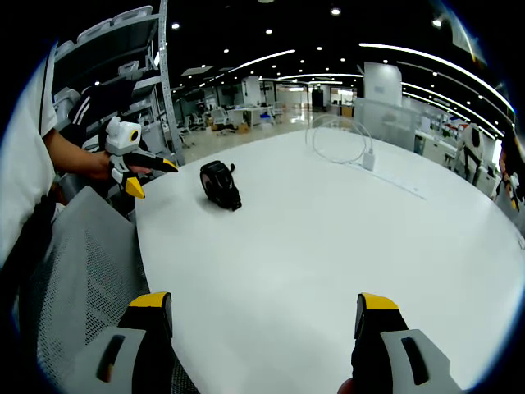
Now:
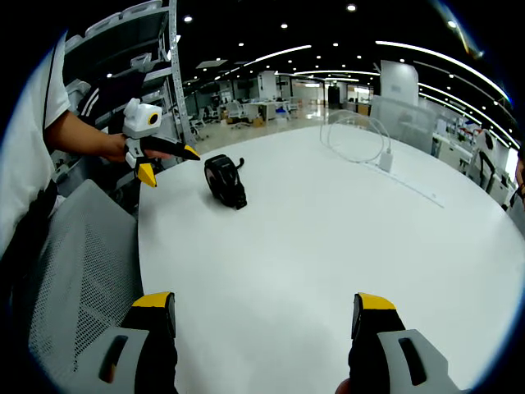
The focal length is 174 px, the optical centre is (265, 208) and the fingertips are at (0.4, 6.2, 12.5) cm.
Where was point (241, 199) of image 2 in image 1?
[236, 201]
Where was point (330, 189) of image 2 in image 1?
[317, 189]
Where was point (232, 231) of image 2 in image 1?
[227, 232]
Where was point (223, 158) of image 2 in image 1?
[218, 164]
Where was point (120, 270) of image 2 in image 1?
[123, 273]
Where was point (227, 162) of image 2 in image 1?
[222, 167]
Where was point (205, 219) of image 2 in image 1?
[201, 222]
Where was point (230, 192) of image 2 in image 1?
[225, 195]
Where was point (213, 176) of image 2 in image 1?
[209, 181]
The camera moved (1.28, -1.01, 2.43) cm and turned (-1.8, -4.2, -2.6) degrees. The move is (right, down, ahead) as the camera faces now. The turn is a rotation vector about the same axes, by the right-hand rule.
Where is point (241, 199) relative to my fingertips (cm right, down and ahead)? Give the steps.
Same point in image 1: (236, 201)
Lens distortion: small
Without the rotation = (236, 201) rotated by (1.8, 4.2, 2.6) degrees = (249, 195)
Shift in x = 249 - 241 = 8 px, too small to triangulate
Estimated depth ≈ 31.2 cm
Right of the camera = (x - centre x) · depth / focal length = (241 - 265) · 31.2 / 174 = -4.3 cm
Down from the camera = (y - centre y) · depth / focal length = (199 - 208) · 31.2 / 174 = -1.6 cm
From the fingertips = (right, down, depth) - fingertips = (-4.3, -1.6, 31.2) - (0.4, 6.2, 12.5) = (-4.7, -7.8, 18.7) cm
Is that point where the fingertips would close? no
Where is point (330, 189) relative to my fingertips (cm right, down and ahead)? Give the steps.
Same point in image 1: (317, 189)
Lens distortion: small
Without the rotation = (317, 189) rotated by (1.8, 4.2, 2.6) degrees = (332, 186)
Shift in y = 186 - 189 = -3 px, too small to triangulate
Estimated depth ≈ 33.6 cm
Right of the camera ≈ 13.3 cm
Down from the camera ≈ -4.0 cm
From the fingertips = (right, down, depth) - fingertips = (13.3, -4.0, 33.6) - (0.4, 6.2, 12.5) = (12.9, -10.2, 21.1) cm
Is that point where the fingertips would close? no
